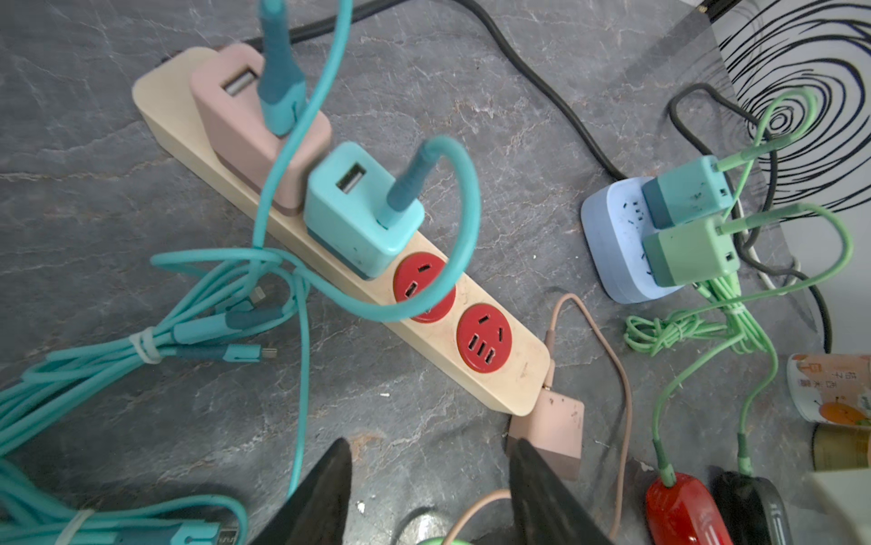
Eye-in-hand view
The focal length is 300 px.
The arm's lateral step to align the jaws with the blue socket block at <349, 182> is 0.030m left.
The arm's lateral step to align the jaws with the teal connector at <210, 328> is 0.092m left.
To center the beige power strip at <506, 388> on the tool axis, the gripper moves 0.043m right and 0.047m down.
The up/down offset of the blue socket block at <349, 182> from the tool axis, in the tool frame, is 0.066m up.
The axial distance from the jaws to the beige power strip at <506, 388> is 0.067m.
